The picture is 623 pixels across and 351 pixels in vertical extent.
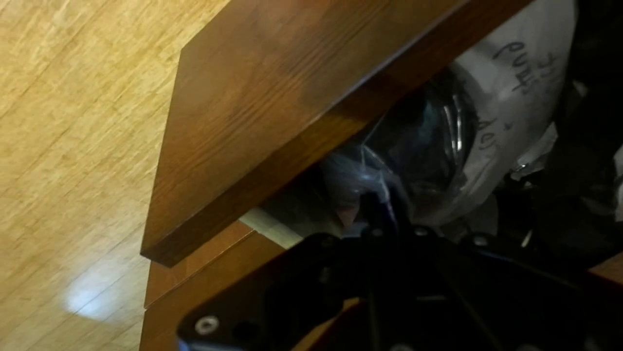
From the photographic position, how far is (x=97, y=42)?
3.121ft

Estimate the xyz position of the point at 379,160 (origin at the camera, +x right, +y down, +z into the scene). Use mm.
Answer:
(30, -8, 160)

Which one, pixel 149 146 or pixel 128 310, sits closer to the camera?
pixel 149 146

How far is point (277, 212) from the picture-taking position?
0.581ft

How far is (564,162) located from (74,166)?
1.332 m

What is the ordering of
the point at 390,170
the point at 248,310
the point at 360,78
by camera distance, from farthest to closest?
the point at 390,170 > the point at 360,78 > the point at 248,310

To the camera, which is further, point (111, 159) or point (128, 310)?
point (128, 310)

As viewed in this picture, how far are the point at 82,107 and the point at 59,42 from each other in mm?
189

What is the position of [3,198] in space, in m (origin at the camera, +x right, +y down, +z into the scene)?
(-1.027, 0.069, 1.185)

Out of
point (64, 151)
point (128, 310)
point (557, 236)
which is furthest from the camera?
point (128, 310)

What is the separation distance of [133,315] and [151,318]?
4.782 ft

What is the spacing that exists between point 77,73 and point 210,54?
3.178 feet

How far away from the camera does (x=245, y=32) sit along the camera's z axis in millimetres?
222

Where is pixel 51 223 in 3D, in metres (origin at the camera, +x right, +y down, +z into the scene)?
(-0.945, 0.163, 1.289)

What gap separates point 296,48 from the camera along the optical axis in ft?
0.527

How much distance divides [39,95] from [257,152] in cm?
117.4

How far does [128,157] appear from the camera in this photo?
3.897 ft

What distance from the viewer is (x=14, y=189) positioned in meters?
1.172

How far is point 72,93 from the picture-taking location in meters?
1.021

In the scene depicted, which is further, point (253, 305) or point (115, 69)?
point (115, 69)

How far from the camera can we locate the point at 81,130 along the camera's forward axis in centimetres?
109.5

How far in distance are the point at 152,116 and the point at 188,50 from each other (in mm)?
927

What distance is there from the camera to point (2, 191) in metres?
1.166
